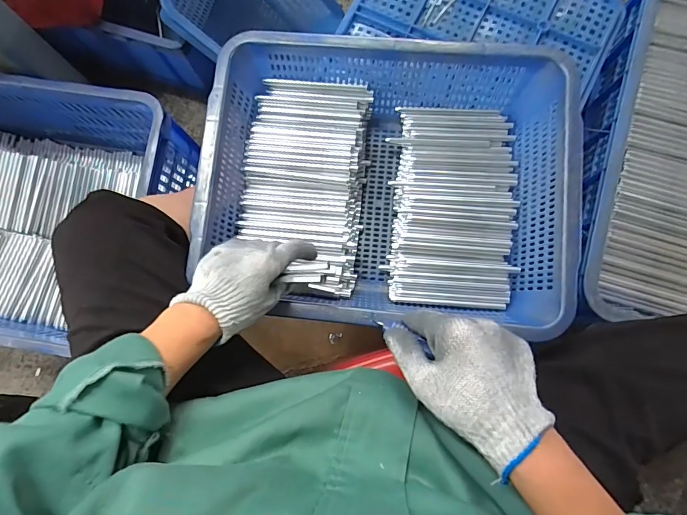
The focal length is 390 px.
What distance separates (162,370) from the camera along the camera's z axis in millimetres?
311

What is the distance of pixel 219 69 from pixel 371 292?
1.156 feet

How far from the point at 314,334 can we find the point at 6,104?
2.514 feet

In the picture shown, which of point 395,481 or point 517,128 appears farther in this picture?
point 517,128

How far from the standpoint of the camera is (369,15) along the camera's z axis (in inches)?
25.54

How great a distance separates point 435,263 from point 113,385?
388 millimetres

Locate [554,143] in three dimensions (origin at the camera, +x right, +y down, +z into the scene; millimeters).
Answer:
(254, -137, 479)

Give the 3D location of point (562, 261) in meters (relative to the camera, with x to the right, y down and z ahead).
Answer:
(0.244, 0.004, 0.445)

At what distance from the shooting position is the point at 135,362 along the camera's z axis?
0.971 feet

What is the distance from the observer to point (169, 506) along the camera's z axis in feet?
0.664

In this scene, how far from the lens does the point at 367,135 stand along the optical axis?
0.605 metres

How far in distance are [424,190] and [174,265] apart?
1.095 feet

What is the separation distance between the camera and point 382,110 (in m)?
0.602

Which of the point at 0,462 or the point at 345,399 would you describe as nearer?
the point at 0,462

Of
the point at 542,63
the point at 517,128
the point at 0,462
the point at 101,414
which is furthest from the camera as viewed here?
the point at 517,128

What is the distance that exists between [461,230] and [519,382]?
28.1cm

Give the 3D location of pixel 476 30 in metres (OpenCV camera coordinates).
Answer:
(0.213, -0.364, 0.635)

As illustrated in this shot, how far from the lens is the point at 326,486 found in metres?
0.275

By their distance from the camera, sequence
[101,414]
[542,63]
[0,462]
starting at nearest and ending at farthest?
[0,462] < [101,414] < [542,63]

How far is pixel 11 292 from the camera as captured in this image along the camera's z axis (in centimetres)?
69.4

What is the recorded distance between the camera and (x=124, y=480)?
8.74 inches

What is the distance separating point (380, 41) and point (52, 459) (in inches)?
20.39

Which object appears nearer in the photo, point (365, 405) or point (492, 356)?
point (492, 356)
